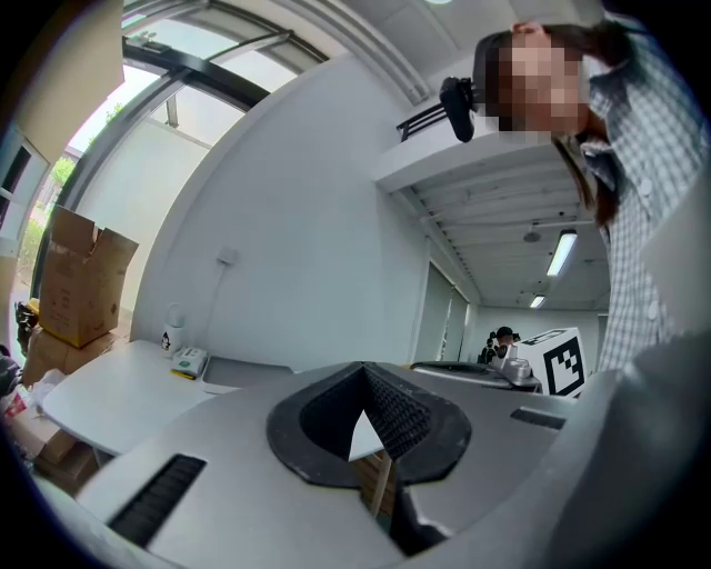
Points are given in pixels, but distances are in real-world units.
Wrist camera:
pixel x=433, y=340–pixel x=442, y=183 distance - 2.6 metres
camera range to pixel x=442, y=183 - 1.6 metres
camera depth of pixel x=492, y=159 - 1.1 metres
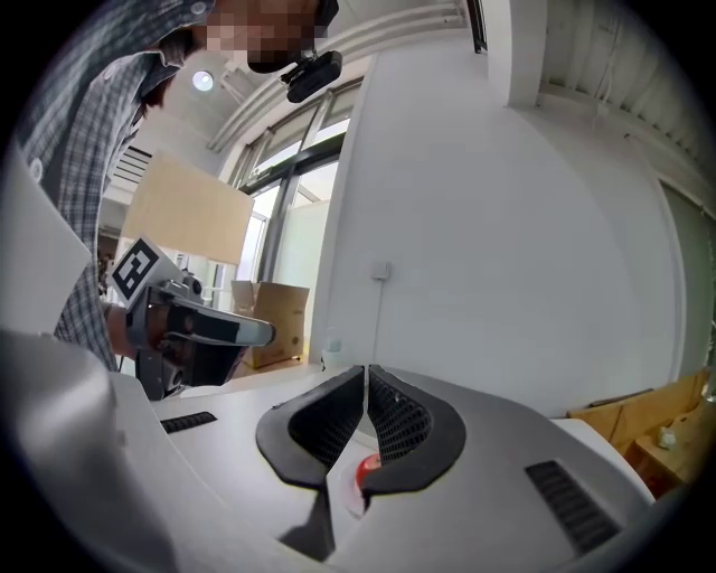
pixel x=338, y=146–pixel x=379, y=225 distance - 1.3 metres
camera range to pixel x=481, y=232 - 0.6 metres
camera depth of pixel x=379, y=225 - 0.8 metres
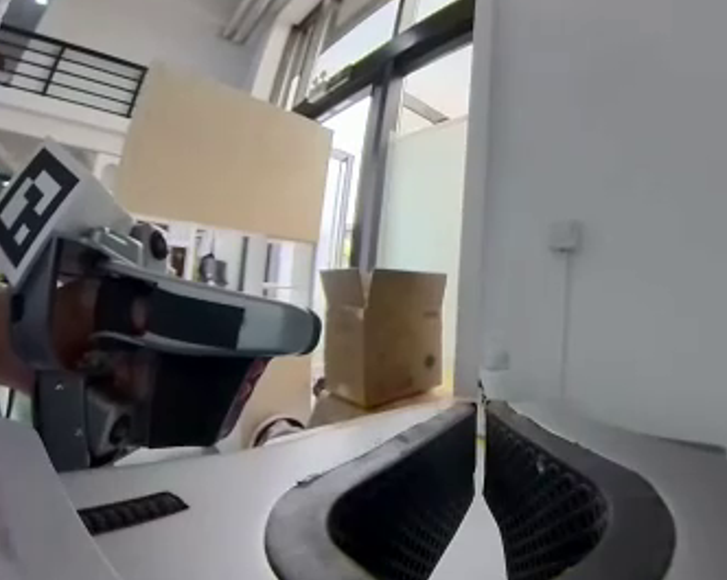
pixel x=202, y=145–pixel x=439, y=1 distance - 1.9 metres
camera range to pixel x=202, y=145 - 1.5 metres
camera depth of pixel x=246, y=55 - 4.8 metres
